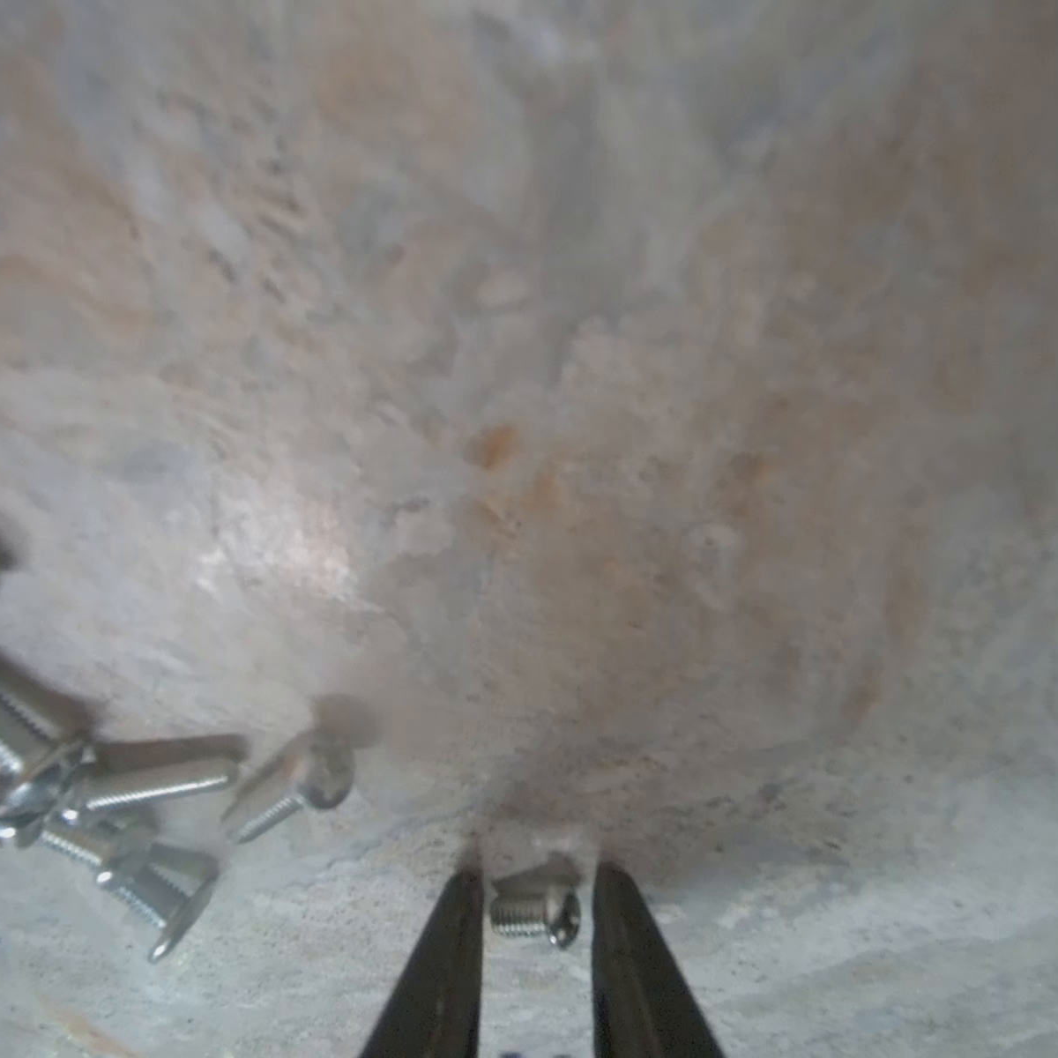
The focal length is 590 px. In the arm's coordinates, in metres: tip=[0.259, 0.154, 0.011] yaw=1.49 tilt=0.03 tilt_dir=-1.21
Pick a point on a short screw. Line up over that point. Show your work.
Short screw: at (535, 912)
Going straight down, the gripper lands at: (540, 898)
Error right in the picture ≈ -0.001 m
Error up in the picture ≈ -0.002 m
Picture right, in the arm's axes = (cos(yaw), sin(yaw)) = (cos(1.49), sin(1.49)) = (0.081, 0.997)
Picture up, in the arm's axes = (-sin(yaw), cos(yaw)) = (-0.997, 0.081)
Move = error right · picture right + error up · picture up = -0.001 · (0.081, 0.997) + (-0.002) · (-0.997, 0.081) = (0.002, -0.001) m
Target = tip + move = (0.259, 0.154) + (0.002, -0.001) = (0.261, 0.153) m
Distance to move = √(0.002² + (-0.001)²) = 0.002 m
Already lined up (within 0.02 m)? 0.002 < 0.02, so yes
